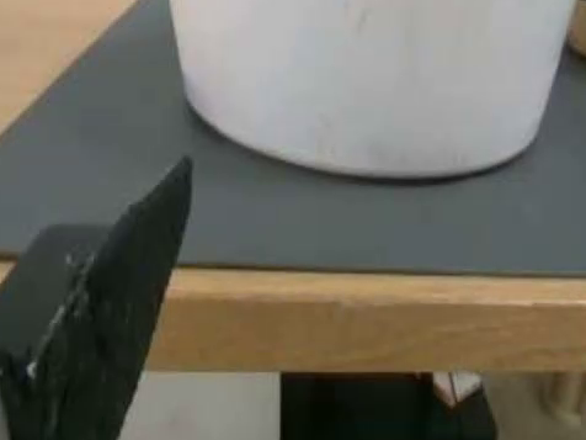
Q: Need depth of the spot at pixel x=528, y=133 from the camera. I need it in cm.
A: 29.4
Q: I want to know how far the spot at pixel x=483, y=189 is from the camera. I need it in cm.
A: 27.5
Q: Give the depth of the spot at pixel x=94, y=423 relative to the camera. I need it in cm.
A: 9.8
